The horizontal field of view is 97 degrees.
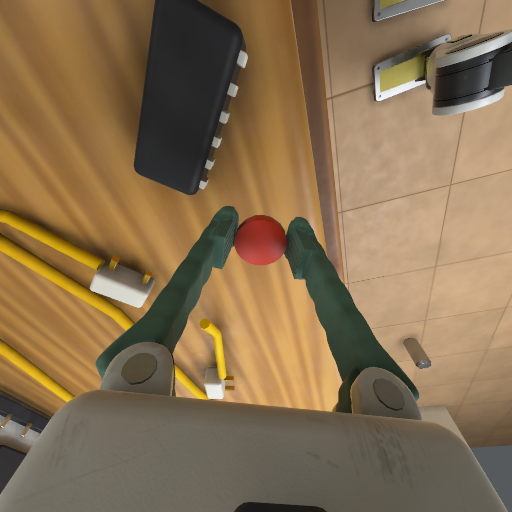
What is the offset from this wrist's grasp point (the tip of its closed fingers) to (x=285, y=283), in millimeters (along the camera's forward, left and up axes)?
(163, -40, -60)

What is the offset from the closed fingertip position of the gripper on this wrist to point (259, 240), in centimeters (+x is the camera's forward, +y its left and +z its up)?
(-1.1, 0.2, -0.8)

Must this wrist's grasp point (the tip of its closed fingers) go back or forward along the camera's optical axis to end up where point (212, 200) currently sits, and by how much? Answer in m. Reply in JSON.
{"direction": "forward", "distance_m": 0.092}

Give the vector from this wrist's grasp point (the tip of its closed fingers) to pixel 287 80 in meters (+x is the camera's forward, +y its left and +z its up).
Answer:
(0.028, -0.024, 0.140)

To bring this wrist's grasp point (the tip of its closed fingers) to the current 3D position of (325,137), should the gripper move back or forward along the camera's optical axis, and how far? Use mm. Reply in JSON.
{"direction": "forward", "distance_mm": 97}

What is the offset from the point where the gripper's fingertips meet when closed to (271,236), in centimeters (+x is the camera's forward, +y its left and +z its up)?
(-1.2, -0.7, -0.5)

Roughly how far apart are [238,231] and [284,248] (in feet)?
0.122

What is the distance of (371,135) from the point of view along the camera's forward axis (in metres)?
0.859

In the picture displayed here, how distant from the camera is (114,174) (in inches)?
9.95

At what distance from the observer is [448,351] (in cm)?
162.4

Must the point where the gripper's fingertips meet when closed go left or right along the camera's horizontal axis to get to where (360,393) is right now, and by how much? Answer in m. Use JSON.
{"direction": "right", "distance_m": 0.028}

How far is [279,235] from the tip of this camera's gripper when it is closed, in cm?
1.7

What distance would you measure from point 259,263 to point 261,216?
38 millimetres

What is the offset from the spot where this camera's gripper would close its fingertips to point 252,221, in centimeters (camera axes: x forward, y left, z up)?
(-1.6, 0.7, 0.6)

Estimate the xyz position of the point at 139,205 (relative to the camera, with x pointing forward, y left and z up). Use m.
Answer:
(0.273, 0.141, 0.061)

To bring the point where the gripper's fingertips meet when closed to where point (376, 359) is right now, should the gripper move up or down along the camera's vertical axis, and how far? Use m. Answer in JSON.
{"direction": "down", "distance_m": 0.057}

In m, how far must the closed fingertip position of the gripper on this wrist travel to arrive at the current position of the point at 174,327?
0.105

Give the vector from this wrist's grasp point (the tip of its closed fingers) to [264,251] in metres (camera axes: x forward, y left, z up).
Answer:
(-0.006, -0.002, -0.016)

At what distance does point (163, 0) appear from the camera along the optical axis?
142 millimetres

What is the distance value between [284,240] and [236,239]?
1.41 inches
